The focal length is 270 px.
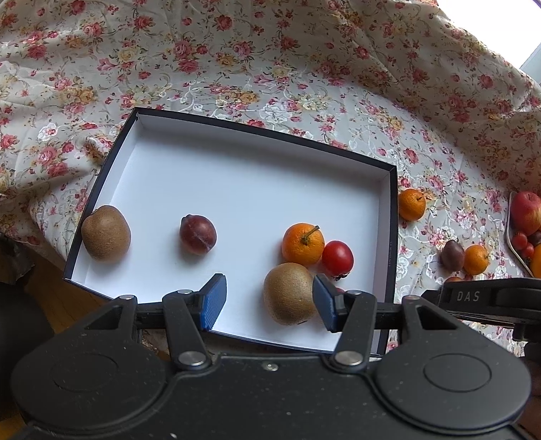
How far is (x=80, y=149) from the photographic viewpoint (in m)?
0.266

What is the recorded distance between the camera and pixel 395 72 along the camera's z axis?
1.208ft

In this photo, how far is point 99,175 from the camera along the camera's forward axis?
0.795 feet

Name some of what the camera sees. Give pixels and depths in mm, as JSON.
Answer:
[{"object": "plum", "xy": [198, 234], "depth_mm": 245}, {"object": "tangerine", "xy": [303, 244], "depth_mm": 253}]

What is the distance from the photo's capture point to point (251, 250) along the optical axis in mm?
276

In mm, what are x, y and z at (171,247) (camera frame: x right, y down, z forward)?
(-104, 29, 266)

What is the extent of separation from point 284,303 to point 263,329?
0.047 m

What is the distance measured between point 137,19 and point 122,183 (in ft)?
0.819

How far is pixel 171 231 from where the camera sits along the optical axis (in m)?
0.272

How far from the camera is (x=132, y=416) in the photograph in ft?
0.123

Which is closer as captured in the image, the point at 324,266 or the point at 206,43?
the point at 324,266

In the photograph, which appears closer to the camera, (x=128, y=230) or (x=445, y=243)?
(x=128, y=230)

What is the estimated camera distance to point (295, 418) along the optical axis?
4.2 centimetres

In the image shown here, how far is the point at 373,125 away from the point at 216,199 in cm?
26.2

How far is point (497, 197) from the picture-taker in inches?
14.30

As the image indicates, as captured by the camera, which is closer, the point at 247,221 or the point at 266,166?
the point at 247,221

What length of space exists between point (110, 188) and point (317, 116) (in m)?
0.292

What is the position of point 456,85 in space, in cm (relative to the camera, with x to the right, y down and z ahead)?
(31.2, -22.5, 32.2)
